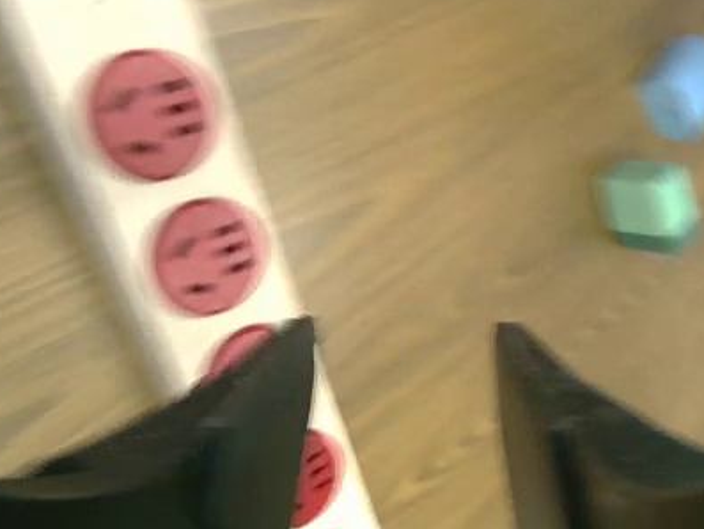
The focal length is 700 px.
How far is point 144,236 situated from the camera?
209 mm

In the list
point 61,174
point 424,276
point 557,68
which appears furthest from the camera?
point 557,68

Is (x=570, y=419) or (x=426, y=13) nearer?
(x=570, y=419)

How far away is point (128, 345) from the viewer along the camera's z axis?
24.2cm

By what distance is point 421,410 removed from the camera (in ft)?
1.06

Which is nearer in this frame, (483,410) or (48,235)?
(48,235)

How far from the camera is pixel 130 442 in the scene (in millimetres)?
87

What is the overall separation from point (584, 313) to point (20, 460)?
28.1cm

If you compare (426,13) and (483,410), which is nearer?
(426,13)

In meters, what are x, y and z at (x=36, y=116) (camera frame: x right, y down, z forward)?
(-0.092, -0.044, 0.215)

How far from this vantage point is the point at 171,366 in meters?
0.22

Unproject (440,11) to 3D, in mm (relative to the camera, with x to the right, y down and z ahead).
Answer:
(37, -106, 288)

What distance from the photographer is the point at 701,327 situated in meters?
0.46

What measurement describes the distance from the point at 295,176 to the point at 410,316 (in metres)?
0.09

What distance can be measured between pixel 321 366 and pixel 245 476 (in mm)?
189

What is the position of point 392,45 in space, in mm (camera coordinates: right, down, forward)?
(17, -88, 278)

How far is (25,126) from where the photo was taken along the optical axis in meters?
0.21

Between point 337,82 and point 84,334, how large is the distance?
0.13 meters

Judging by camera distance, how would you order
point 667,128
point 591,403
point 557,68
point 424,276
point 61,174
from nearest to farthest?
point 591,403 < point 61,174 < point 424,276 < point 557,68 < point 667,128

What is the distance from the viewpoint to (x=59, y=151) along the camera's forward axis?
0.21 m

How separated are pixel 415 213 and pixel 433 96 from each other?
0.05 meters

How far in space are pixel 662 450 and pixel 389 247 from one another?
0.730 feet

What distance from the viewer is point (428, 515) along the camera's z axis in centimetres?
33.7
